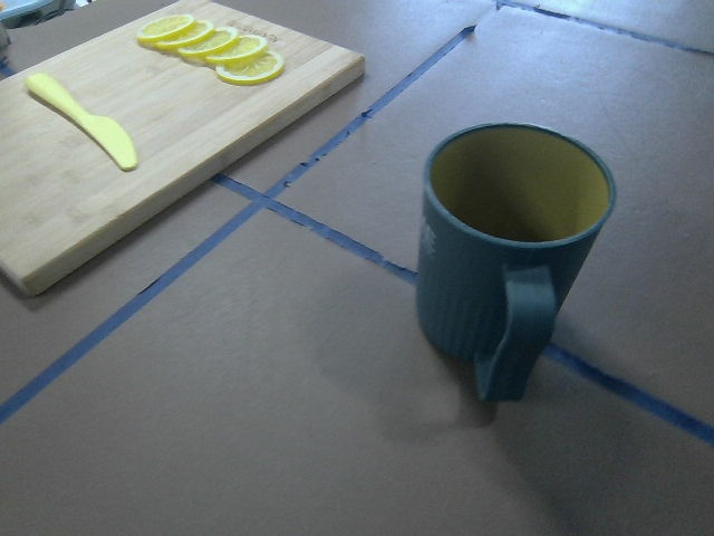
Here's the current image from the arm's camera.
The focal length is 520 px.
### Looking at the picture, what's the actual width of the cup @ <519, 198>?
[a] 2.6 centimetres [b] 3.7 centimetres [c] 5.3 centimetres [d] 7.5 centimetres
[d] 7.5 centimetres

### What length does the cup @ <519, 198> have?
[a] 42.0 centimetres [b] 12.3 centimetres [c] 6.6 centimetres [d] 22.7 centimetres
[b] 12.3 centimetres

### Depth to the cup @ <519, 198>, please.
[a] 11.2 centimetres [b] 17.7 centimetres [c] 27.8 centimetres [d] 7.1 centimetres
[c] 27.8 centimetres

